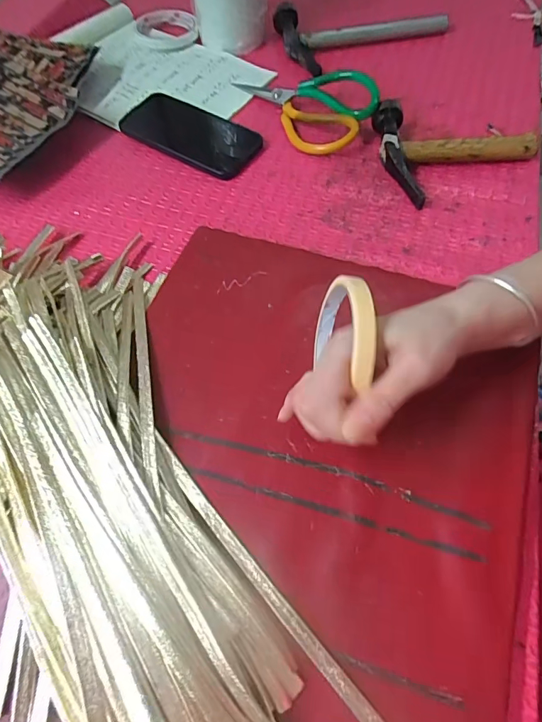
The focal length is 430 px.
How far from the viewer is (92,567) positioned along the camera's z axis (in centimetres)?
24.4

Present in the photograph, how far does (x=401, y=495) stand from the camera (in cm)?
28.4

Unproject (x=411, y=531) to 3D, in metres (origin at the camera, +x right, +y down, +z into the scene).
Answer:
(0.088, 0.108, 0.273)

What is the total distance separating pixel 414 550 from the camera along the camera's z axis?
0.27 meters

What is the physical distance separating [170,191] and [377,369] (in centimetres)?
34.2

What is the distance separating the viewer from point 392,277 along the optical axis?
0.38 metres

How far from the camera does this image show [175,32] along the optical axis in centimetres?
63.5

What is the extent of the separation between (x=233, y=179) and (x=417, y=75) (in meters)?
0.34

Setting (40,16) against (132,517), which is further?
(40,16)

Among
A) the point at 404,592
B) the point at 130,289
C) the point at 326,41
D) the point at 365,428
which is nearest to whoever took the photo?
the point at 365,428

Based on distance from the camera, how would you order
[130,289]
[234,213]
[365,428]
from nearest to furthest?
[365,428] < [130,289] < [234,213]

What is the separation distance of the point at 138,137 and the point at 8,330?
29.1cm

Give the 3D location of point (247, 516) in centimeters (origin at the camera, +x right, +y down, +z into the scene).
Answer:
(-1.5, 10.1, 28.1)

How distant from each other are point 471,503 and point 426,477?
0.099 feet

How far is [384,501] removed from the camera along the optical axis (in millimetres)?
283

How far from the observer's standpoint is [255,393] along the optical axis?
32.6 cm

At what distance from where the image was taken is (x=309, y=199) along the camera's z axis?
0.45 metres

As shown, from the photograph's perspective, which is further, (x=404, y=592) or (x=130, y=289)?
(x=130, y=289)

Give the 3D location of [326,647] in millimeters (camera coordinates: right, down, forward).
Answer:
(32, 162, 245)

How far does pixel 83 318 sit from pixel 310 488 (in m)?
0.22

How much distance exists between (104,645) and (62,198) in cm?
42.8

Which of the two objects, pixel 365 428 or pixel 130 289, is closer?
pixel 365 428

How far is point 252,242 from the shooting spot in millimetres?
398
